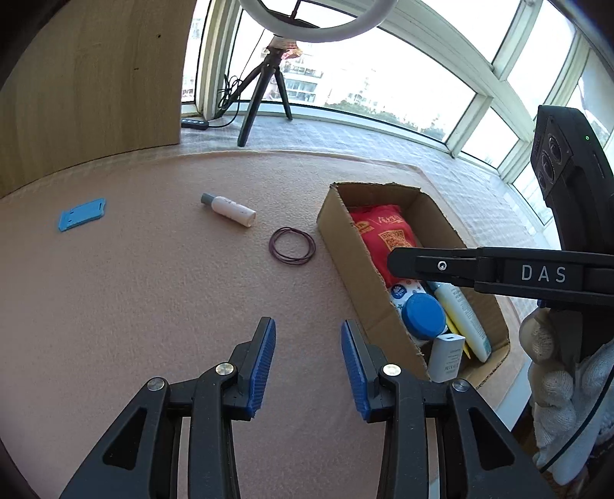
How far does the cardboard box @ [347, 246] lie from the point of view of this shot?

Roughly 23.4 centimeters

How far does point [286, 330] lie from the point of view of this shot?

Roughly 21.1 centimeters

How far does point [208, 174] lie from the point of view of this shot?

Roughly 30.3 centimeters

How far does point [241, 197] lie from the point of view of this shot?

Roughly 29.2 centimeters

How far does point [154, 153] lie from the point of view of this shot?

Roughly 30.6 centimeters

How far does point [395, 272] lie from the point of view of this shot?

Roughly 13.9 centimeters

